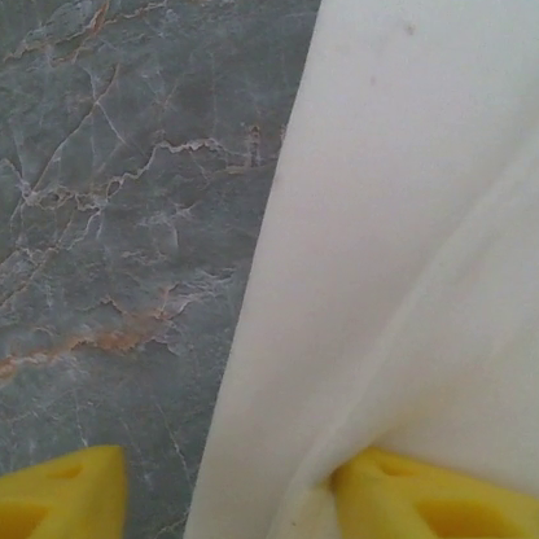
In the gripper's camera frame, the direction toward the shirt seen at (456, 229) is up.
The left-right offset of the shirt seen at (456, 229) with respect to the end effector is 4.2 cm right.
The forward offset of the shirt seen at (456, 229) from the gripper's fingertips along the gripper's axis is 1.9 cm.
